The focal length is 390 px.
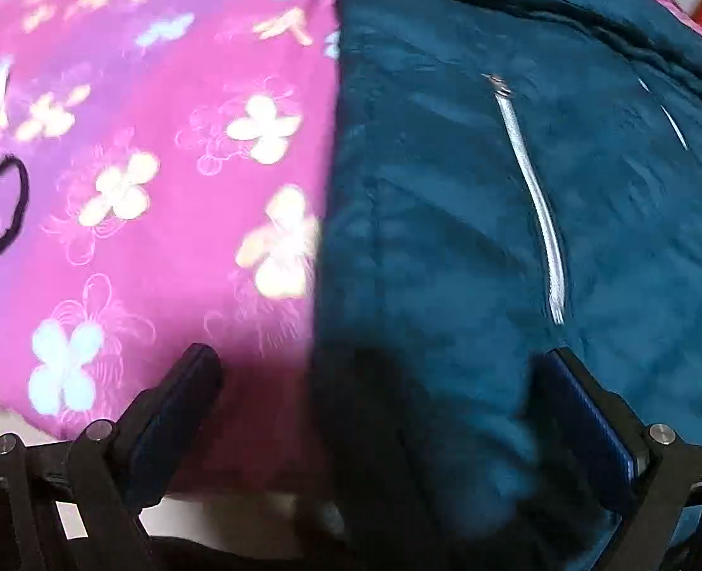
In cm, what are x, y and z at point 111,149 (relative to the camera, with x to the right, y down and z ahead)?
(-11.5, -6.0, 15.1)

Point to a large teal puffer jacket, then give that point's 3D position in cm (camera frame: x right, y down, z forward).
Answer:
(606, 185), at (12.6, -4.7, 15.8)

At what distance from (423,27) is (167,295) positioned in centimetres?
20.4

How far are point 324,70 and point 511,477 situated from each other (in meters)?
0.203

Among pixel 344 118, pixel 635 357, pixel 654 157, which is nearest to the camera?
pixel 635 357

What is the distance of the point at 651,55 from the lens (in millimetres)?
247

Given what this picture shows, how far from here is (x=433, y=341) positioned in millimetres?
113

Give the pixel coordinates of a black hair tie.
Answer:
(2, 205)

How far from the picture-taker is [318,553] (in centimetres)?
9.7

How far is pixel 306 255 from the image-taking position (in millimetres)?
137

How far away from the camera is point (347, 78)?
166 mm

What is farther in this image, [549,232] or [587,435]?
[549,232]

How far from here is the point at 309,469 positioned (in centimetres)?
10.8

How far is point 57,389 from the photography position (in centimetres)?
10.6

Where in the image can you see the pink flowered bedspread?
(131,135)

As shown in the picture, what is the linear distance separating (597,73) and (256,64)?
0.240 meters

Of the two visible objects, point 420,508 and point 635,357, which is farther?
point 635,357

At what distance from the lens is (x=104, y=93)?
166 mm

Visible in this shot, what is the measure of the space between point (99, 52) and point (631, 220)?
0.328m

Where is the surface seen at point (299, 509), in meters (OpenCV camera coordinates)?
(-0.016, 0.067, 0.102)
